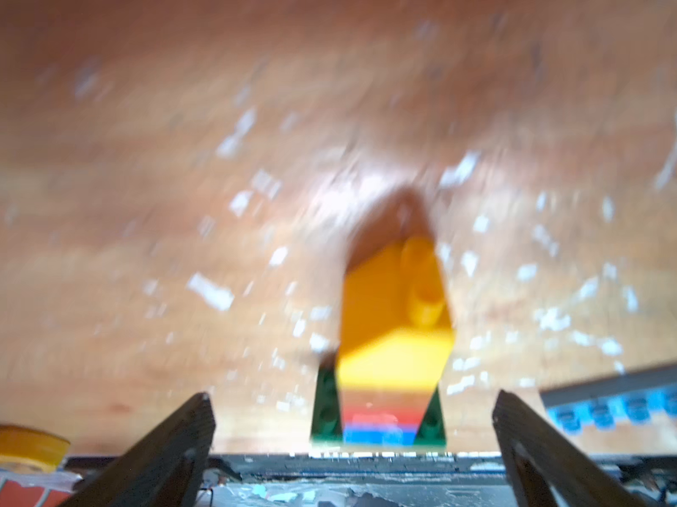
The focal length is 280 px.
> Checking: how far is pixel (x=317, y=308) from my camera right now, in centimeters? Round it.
12 centimeters
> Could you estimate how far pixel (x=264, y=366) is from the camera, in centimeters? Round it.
16 centimeters
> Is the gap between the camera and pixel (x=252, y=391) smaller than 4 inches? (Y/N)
N
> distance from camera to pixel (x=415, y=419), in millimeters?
111 millimeters
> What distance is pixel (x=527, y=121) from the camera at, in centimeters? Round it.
7 centimeters
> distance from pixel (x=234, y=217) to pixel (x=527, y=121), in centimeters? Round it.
9 centimeters
